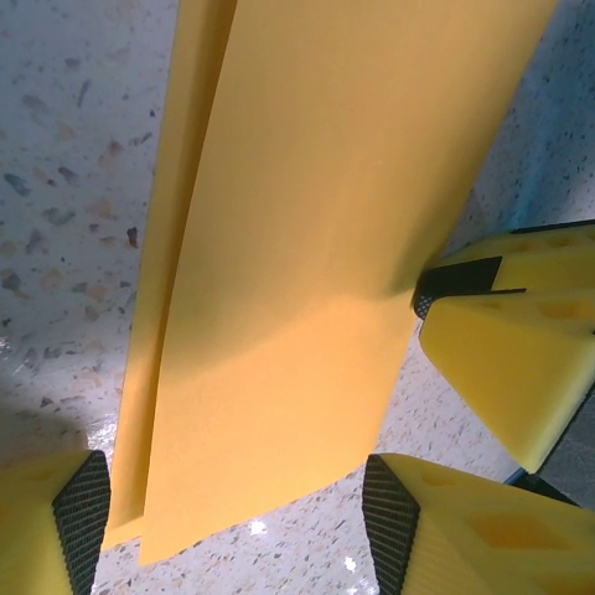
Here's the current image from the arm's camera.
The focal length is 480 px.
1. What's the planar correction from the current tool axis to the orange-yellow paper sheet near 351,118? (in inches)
0.9 inches right; 2.4 inches up
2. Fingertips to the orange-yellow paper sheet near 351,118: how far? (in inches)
2.9 inches
